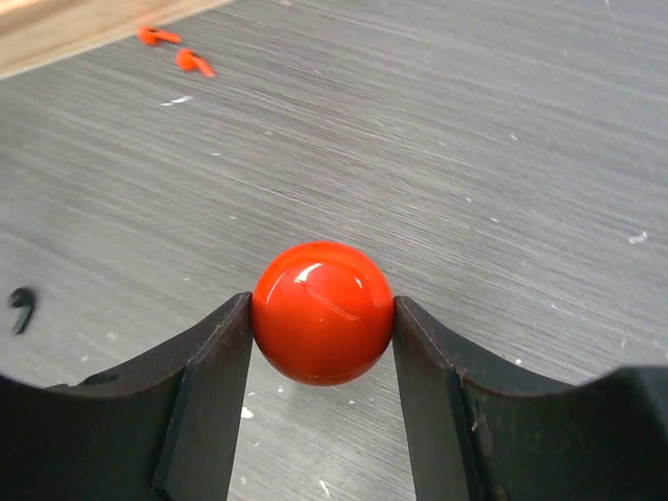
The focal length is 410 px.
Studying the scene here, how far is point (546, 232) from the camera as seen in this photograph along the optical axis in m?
0.264

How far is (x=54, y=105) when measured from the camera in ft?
1.094

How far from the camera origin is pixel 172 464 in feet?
0.245

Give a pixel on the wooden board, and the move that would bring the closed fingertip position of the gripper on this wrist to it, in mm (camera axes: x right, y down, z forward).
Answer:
(63, 25), offset (-207, -199, 171)

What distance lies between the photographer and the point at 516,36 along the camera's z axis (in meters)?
0.307

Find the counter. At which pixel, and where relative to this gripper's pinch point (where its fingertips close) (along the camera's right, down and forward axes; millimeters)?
[470, 137], offset (102, -101, 139)

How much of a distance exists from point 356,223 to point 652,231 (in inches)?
7.42

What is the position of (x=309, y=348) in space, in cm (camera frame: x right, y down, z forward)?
(-0.6, 2.9, 12.9)

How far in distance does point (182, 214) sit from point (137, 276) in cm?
5.3

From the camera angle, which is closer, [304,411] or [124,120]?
[304,411]

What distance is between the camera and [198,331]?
10.7cm

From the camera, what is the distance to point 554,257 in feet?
0.851

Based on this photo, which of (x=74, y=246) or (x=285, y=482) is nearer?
(x=285, y=482)

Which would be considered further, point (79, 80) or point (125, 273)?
point (79, 80)

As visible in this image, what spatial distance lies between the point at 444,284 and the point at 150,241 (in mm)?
205

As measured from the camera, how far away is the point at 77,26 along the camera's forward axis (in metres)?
0.325

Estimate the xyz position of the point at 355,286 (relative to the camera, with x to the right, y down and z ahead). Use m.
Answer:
(0.009, 0.010, 0.130)

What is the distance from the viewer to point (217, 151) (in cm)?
30.6

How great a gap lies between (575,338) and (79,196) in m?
0.356
